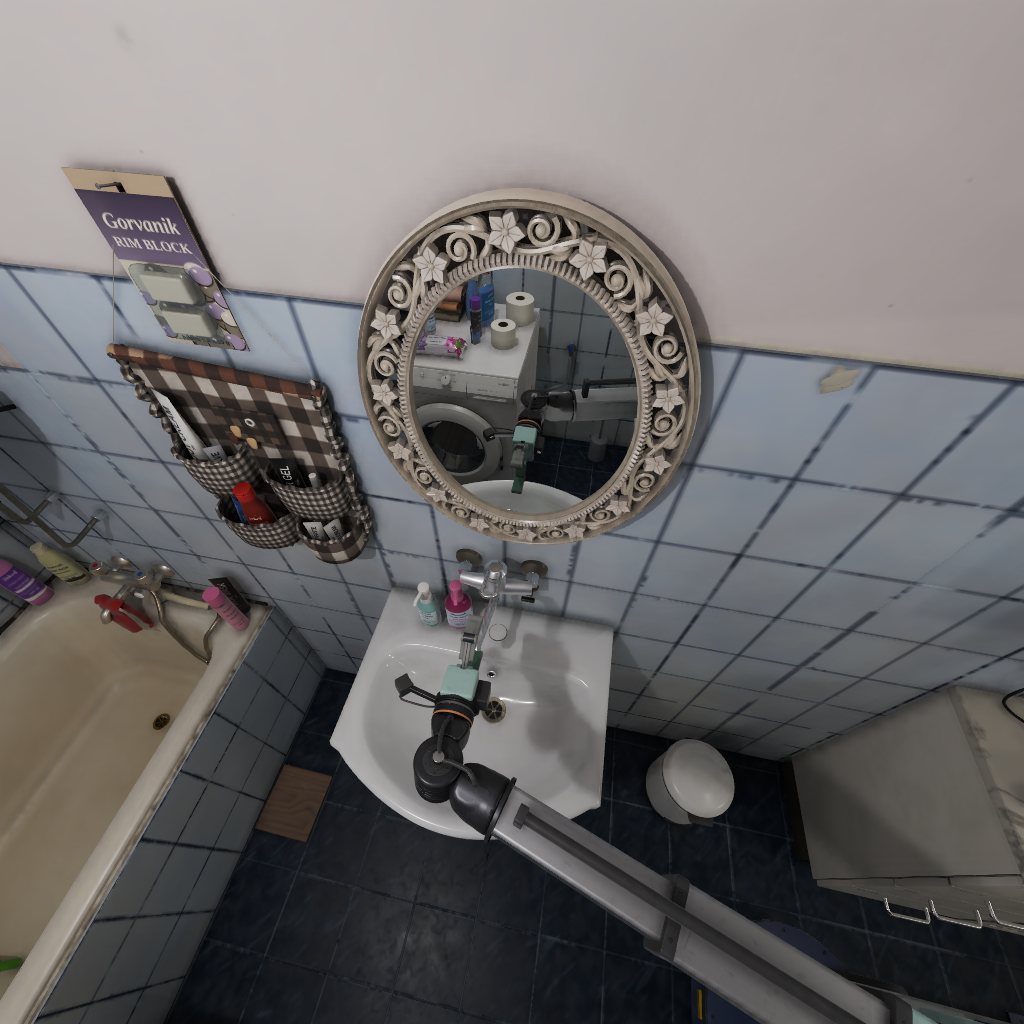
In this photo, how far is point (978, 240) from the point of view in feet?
1.449

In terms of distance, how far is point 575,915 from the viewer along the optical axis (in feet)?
4.704

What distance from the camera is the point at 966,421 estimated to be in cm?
57.4

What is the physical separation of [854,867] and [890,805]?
24.8 cm

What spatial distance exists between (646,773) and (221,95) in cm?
199.0

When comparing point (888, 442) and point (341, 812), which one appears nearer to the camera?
point (888, 442)

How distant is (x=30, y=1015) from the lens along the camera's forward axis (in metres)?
0.910

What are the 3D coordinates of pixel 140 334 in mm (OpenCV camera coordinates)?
(-587, -280, 722)

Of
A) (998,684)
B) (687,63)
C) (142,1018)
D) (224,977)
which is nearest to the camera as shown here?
(687,63)

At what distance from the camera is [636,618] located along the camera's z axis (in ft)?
3.629

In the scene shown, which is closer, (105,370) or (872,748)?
(105,370)

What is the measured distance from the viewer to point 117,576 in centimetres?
139.8

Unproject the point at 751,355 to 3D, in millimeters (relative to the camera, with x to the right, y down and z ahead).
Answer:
(295, -193, 563)

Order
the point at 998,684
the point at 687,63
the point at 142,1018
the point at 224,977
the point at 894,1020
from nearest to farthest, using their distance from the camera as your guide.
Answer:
the point at 687,63 → the point at 894,1020 → the point at 998,684 → the point at 142,1018 → the point at 224,977

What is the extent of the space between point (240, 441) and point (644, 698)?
1.355m

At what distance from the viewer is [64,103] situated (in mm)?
502

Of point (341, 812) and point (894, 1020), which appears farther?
point (341, 812)

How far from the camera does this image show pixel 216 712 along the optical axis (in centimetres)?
129.0

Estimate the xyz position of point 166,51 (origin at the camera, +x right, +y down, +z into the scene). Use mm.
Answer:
(-340, -453, 450)

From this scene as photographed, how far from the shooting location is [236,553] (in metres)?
1.255

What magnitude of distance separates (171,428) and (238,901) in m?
1.524

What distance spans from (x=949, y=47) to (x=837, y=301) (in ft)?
0.651

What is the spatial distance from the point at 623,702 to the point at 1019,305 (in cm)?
139.2
